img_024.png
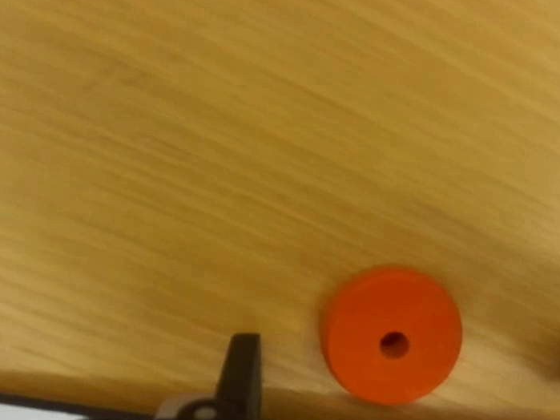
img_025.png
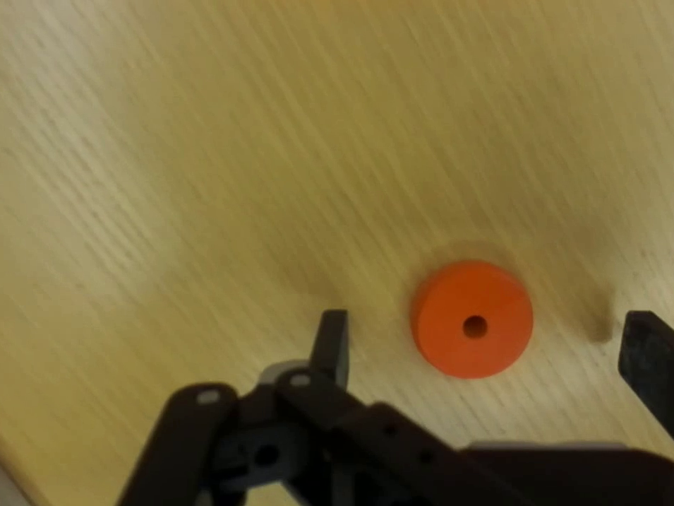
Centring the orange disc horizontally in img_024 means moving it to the left.
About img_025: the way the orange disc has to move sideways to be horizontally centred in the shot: left.
